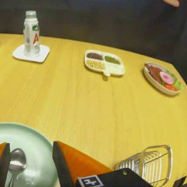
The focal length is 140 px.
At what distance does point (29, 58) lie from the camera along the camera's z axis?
1.696 ft

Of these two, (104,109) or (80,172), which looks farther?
(104,109)

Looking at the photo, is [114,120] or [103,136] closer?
[103,136]

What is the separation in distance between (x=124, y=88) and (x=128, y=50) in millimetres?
459

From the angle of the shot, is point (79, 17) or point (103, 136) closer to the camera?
point (103, 136)

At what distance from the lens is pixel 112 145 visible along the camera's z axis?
1.062 ft

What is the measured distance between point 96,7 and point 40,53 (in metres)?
0.445

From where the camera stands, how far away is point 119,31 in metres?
0.766

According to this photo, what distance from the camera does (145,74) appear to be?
633mm

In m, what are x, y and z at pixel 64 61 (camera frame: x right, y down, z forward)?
(-0.115, -0.152, 0.577)

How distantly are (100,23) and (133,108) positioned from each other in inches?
22.50

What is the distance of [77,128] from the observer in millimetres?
337

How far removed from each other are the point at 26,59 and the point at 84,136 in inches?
16.01

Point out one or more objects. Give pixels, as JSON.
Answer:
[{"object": "spoon", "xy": [16, 163]}, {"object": "wire cutlery holder", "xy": [147, 165]}]

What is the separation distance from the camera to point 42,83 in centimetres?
43.4

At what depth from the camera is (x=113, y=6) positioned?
0.655 m

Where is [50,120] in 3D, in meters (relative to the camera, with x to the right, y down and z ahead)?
(-0.103, 0.077, 0.332)

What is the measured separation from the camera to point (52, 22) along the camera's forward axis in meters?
0.699
